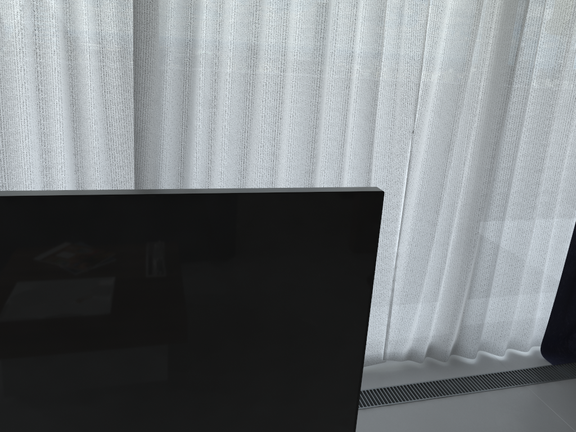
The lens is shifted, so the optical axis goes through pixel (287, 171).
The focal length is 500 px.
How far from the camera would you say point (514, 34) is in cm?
204

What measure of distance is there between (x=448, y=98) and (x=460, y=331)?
117cm

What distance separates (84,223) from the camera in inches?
19.3

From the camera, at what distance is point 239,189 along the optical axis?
54 cm

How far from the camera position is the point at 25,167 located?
1755 millimetres

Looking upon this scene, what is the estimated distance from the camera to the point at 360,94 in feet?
6.49

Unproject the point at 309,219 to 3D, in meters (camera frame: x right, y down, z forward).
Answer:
(0.02, 0.05, 0.56)

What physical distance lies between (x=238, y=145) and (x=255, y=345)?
4.35ft

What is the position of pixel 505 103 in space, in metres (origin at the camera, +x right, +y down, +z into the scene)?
(0.92, -0.29, 2.10)

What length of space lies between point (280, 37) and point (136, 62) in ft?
1.69

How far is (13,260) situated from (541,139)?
88.4 inches

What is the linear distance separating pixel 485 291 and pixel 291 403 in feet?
6.59

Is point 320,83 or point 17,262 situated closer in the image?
point 17,262

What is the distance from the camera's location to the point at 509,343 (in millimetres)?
2555

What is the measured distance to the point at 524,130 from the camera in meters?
2.26

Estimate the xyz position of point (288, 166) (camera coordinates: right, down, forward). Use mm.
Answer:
(1, -20, 2000)

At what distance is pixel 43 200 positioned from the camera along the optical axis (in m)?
0.48

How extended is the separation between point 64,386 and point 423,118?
1781 millimetres

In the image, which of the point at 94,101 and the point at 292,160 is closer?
the point at 94,101

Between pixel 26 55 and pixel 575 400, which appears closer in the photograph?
pixel 26 55

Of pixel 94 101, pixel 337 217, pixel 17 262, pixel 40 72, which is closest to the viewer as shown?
pixel 17 262

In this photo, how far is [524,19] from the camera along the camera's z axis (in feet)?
6.63

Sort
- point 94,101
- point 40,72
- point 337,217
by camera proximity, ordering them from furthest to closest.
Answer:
point 94,101 → point 40,72 → point 337,217
